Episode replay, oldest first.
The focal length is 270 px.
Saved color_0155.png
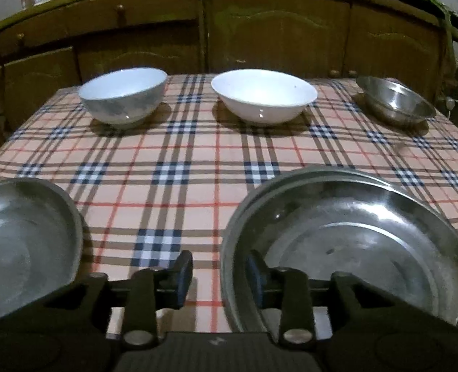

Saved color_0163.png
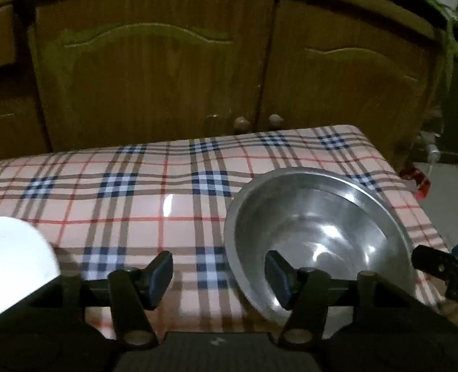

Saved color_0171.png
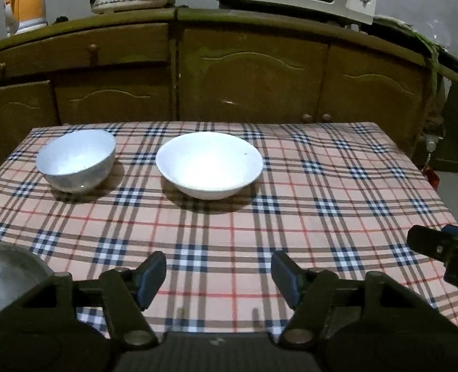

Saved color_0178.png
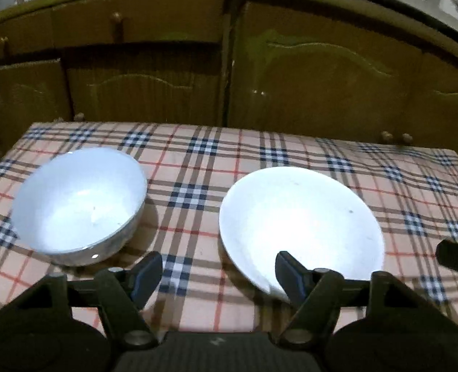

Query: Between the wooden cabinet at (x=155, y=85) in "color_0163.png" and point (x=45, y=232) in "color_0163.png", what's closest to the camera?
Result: point (x=45, y=232) in "color_0163.png"
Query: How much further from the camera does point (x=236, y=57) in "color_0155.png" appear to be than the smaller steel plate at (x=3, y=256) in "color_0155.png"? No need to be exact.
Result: 48 cm
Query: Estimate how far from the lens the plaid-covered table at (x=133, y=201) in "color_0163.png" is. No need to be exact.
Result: 26 cm
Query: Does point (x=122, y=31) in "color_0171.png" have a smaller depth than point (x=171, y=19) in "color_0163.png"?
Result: no
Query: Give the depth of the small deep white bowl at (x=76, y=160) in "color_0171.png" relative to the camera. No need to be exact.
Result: 40 cm
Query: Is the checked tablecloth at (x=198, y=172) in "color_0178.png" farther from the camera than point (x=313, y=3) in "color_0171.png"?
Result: no
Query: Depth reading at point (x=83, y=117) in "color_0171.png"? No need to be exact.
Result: 72 cm
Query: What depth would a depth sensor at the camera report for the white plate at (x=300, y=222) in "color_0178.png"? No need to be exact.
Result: 27 cm
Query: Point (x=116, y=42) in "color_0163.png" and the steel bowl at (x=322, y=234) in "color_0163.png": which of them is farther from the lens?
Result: point (x=116, y=42) in "color_0163.png"
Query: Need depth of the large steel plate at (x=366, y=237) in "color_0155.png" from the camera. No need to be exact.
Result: 21 cm
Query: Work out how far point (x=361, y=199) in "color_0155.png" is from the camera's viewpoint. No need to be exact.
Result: 23 cm
